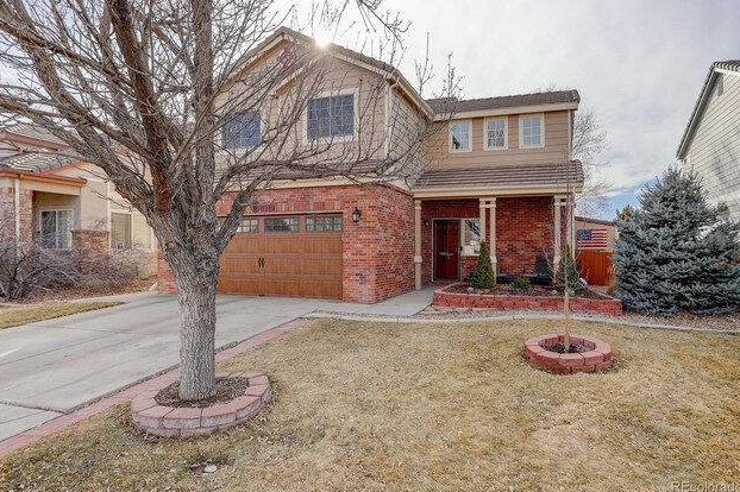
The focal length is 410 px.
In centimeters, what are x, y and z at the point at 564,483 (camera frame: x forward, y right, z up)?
(276, 130, -159)

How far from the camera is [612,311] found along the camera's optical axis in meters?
8.04

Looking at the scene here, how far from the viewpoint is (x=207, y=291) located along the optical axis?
3919 mm

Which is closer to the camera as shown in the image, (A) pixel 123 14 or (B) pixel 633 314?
(A) pixel 123 14

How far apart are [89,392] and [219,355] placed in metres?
1.56

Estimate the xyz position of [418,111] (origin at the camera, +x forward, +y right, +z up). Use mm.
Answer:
(12157, 1429, 4009)

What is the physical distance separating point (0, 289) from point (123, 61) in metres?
12.9

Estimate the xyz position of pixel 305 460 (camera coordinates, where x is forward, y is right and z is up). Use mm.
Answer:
(3071, -485, -1604)

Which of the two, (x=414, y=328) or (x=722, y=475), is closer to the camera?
(x=722, y=475)

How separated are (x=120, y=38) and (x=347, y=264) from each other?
7374mm

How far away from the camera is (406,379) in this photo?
15.2 ft

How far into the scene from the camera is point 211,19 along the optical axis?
10.8ft

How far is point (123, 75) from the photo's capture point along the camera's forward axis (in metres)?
2.88

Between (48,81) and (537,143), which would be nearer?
(48,81)

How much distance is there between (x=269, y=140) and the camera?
3.64 metres

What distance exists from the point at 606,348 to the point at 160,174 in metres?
5.23

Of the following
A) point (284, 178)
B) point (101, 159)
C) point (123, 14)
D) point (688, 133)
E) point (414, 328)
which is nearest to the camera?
point (123, 14)

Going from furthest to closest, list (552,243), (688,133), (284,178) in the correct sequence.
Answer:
(688,133)
(552,243)
(284,178)

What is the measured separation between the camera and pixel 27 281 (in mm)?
11582

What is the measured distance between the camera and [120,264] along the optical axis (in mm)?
13908

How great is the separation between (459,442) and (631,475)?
1168mm

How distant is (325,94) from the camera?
9723 mm

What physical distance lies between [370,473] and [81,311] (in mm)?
8823
